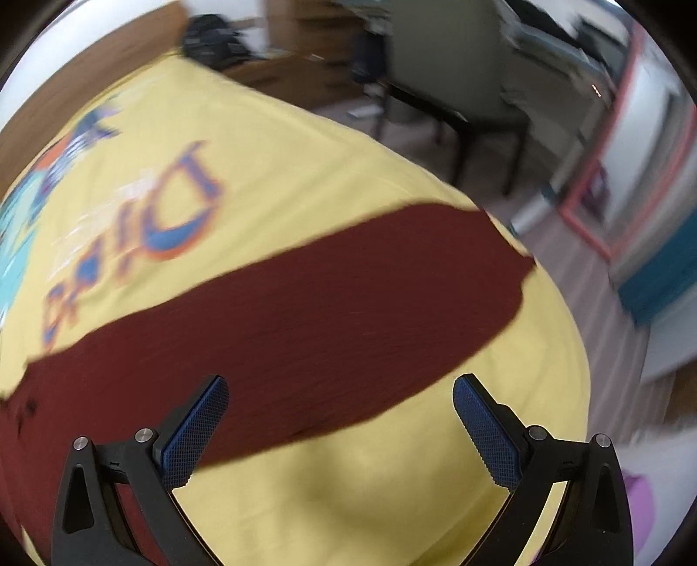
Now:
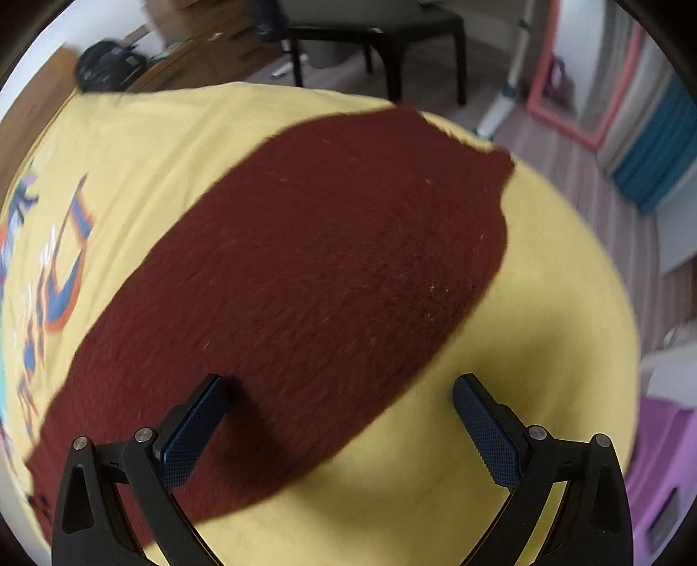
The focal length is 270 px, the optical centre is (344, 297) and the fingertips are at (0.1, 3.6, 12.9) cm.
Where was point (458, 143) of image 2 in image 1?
[508, 245]
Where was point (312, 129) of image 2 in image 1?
[429, 210]
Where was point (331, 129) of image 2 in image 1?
[440, 214]
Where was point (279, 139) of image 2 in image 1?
[410, 209]
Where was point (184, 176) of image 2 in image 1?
[333, 200]
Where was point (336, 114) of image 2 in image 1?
[446, 203]
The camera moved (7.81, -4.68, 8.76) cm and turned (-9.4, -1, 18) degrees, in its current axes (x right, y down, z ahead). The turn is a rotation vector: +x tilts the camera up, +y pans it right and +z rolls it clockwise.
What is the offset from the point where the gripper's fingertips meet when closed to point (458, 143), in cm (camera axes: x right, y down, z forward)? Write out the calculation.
In image 1: (508, 245)
Lens distortion: too large to triangulate
Depth by eye ~ 15.3 cm
Right of the camera ~ 8.0 cm
Down from the camera ~ -10.8 cm
From the fingertips = (right, down, depth) - fingertips = (8.0, -10.8, 15.3) - (0.1, 3.6, 12.9) = (7.9, -14.4, 2.4) cm
Between the fingers? no
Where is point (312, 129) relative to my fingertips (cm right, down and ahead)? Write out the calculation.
In image 1: (429, 210)
Lens distortion: too large to triangulate
Depth by eye ~ 16.0 cm
Right of the camera ~ -2.2 cm
Down from the camera ~ -11.7 cm
From the fingertips = (right, down, depth) - fingertips = (-2.2, -11.7, 16.0) - (0.1, 3.6, 12.9) = (-2.3, -15.3, 3.1) cm
Between the fingers? no
